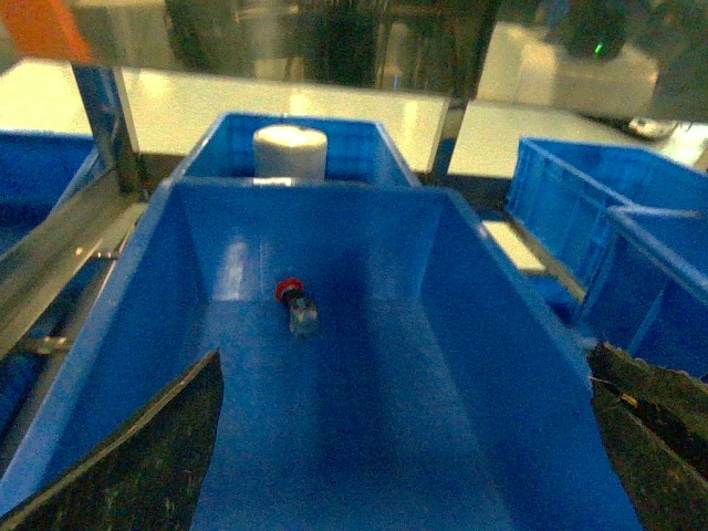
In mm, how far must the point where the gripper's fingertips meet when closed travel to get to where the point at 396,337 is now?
489

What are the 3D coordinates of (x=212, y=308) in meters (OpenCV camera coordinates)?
(-0.202, 0.045, 0.596)

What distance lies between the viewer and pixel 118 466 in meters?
0.068

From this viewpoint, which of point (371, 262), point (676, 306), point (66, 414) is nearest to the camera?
point (66, 414)

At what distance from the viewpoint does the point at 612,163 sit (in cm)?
107.4

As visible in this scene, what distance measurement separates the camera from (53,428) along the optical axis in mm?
238

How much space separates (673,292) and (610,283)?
0.386 ft

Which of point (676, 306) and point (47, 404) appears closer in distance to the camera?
point (47, 404)

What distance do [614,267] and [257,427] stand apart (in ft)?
1.650

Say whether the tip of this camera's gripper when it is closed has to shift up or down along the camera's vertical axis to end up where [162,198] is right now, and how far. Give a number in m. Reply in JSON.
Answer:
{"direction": "up", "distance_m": 0.104}

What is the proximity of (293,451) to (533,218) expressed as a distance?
728 mm

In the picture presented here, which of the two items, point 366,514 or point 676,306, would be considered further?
point 676,306

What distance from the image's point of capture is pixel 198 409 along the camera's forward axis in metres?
0.086

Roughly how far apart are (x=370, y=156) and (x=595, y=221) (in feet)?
1.525

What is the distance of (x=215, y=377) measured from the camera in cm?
9.6

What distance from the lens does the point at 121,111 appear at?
33.11 inches

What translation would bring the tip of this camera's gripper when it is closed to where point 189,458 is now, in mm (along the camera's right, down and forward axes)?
(-42, 12, -16)

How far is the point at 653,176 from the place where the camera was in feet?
3.352

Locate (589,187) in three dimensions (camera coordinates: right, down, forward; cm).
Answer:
(37.8, -14.7, 74.8)

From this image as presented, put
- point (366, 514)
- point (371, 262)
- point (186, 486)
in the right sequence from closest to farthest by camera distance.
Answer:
point (186, 486), point (366, 514), point (371, 262)

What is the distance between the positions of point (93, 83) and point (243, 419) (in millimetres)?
710

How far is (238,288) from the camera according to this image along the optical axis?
604 millimetres

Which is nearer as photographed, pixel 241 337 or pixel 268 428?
pixel 268 428

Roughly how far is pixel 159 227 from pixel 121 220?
1.531ft

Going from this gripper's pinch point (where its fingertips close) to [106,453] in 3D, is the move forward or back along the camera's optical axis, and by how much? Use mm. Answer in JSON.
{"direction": "back", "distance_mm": 29}

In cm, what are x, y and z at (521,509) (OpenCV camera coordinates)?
(13.5, 20.2, 38.0)

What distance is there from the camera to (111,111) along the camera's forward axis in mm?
841
